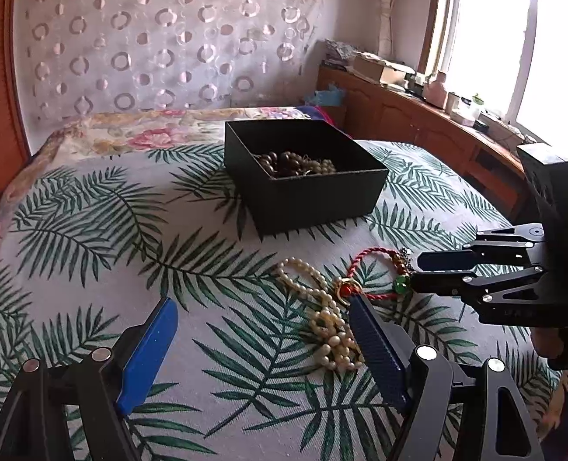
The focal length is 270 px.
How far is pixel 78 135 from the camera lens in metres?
0.86

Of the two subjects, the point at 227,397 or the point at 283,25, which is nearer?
the point at 227,397

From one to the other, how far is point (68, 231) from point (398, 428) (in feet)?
1.00

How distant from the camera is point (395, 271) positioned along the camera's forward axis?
221mm

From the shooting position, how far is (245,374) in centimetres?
13.9

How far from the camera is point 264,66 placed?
5.929 feet

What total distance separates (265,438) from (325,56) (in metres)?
2.46

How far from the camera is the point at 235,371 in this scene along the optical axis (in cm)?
13.9

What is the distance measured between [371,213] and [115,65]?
2002 millimetres

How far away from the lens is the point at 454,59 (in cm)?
139.4

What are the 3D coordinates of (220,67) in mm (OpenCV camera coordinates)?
(-457, -1220, 1706)

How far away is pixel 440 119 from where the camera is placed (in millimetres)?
1173

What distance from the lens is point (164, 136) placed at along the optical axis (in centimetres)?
99.7

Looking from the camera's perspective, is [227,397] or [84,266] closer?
[227,397]

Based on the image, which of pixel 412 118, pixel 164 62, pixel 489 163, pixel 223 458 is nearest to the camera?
pixel 223 458

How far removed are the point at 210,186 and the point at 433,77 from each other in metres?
1.78

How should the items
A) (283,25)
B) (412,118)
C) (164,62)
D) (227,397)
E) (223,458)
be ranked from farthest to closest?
(283,25)
(164,62)
(412,118)
(227,397)
(223,458)

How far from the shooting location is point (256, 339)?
6.20 inches

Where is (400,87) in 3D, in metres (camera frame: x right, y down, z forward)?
(0.812, -0.972, 1.528)

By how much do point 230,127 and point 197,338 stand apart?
0.21 m

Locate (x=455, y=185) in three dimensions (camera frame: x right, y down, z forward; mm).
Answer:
(293, -75, 386)

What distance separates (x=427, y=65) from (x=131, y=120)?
1.97 m

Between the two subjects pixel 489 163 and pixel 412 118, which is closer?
pixel 489 163
